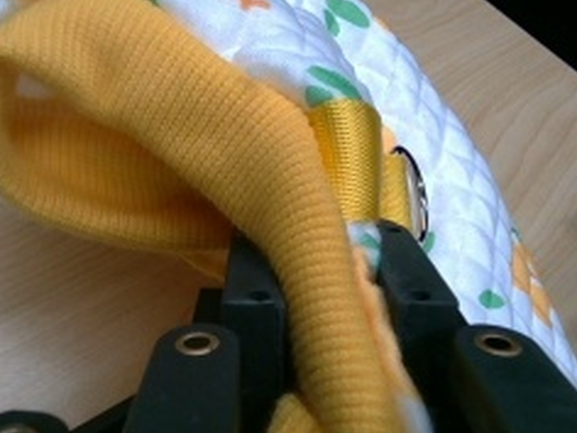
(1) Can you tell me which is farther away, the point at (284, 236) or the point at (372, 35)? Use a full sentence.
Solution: Given the point at (284, 236) and the point at (372, 35), the farther one from the lens is the point at (372, 35).
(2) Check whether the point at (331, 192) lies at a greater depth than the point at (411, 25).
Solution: nope
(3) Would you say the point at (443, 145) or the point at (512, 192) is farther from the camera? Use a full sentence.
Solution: Ranking the point at (443, 145) and the point at (512, 192) by depth, the farther comes out as the point at (512, 192).
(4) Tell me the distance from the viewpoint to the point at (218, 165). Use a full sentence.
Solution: Measured from the camera, the point at (218, 165) is 8.6 centimetres away.
